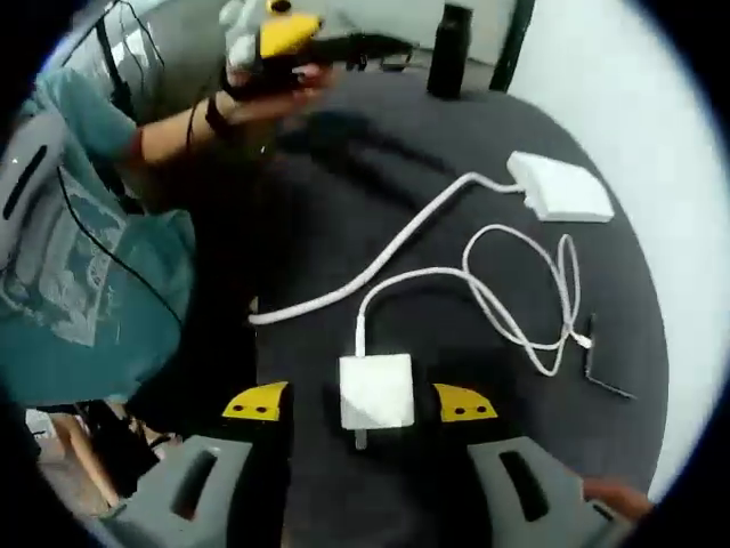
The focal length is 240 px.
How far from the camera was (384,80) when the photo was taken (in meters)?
0.380

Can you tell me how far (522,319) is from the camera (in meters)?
0.180

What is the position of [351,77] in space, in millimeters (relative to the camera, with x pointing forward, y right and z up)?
(383, -24, 408)

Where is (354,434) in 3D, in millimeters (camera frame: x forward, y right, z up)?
(141, -7, -113)

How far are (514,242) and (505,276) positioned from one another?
0.047m

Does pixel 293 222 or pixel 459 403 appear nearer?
pixel 459 403

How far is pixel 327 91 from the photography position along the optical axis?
0.341 metres

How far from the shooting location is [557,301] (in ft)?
0.618

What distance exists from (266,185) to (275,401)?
8.54 inches

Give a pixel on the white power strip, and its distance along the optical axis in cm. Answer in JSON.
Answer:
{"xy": [560, 188], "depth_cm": 21.8}

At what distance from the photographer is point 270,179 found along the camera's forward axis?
23.5 cm

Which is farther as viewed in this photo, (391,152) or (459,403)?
(391,152)

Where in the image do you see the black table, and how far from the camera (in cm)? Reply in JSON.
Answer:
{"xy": [342, 194], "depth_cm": 22.8}

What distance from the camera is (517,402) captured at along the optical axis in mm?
148

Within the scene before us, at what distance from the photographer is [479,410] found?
77 millimetres

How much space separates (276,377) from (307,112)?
0.352 meters

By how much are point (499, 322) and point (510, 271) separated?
0.055 meters

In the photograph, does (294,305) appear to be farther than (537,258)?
No

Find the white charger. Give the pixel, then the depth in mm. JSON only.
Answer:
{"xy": [376, 389], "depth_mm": 125}

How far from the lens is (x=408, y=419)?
0.389 feet

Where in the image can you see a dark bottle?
[448, 50]
